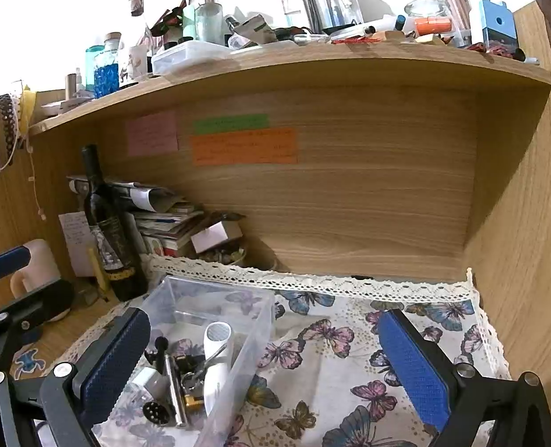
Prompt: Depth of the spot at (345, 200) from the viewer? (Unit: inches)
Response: 18.3 in.

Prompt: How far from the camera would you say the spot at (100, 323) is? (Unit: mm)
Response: 379 mm.

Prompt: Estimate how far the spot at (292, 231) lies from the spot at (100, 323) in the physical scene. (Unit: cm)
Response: 39.2 cm.

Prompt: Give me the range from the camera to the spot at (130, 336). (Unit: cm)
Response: 8.5 cm.

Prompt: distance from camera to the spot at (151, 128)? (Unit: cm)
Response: 51.4 cm.

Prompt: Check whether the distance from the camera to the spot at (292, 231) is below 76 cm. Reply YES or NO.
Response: YES.

